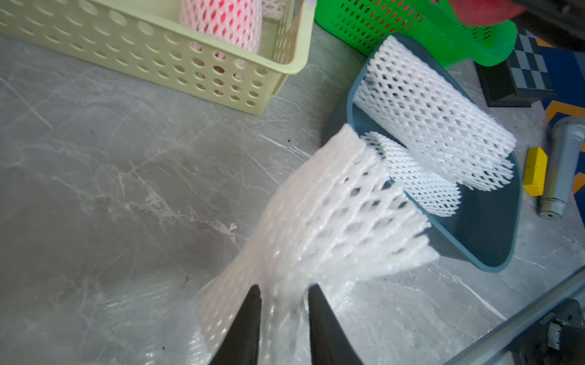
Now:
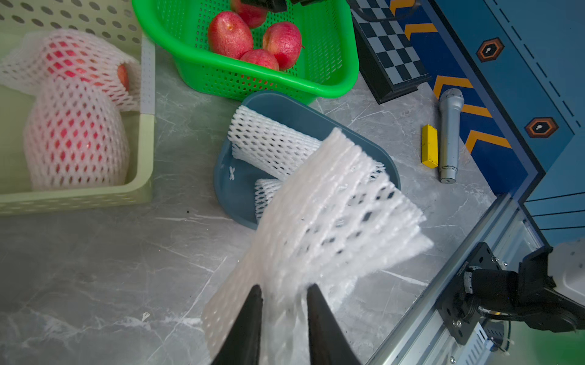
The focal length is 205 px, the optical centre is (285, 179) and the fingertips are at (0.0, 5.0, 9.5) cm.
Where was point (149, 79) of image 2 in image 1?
out of view
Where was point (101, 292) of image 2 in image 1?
[199, 186]
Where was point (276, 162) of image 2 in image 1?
[407, 114]
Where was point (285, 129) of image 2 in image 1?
[435, 76]
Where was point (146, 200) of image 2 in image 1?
[257, 112]
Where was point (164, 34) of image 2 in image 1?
out of view
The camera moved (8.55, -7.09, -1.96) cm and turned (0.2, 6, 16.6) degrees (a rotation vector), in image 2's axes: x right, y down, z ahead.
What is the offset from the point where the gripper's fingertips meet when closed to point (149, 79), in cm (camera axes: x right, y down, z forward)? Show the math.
Match in image 1: out of view, so can't triangulate
Depth ≈ 18.7 cm
Right of the camera ≈ -12.4 cm
Down from the camera ≈ -8.5 cm
Offset = (right, down, depth) - fingertips = (-12.4, -8.5, 18.7) - (0.0, 5.0, 9.5) = (-12.4, -13.5, 9.2) cm
Between the fingers? no
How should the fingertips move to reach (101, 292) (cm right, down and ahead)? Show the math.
Match in image 1: (199, 186)
Lens distortion: small
Corrected for the turn = (199, 186) rotated by (-0.2, -6, -16.6) degrees = (179, 216)
Disparity in x = 179 - 101 = 78 px
Pixels from centre = 179 - 285 = -106 px
Depth = (focal length · move right - pixels from centre · move ahead) / disparity = (205 · 8.55 - (-106) · (-1.96)) / 78 = (1752.75 - 207.76) / 78 = 1544.99 / 78 = 19.8 cm
Right of the camera ≈ -17.9 cm
Down from the camera ≈ 10.3 cm
Offset = (right, down, depth) - fingertips = (-17.9, 10.3, 19.8) - (0.0, 5.0, 9.5) = (-17.9, 5.3, 10.3) cm
Between the fingers? no
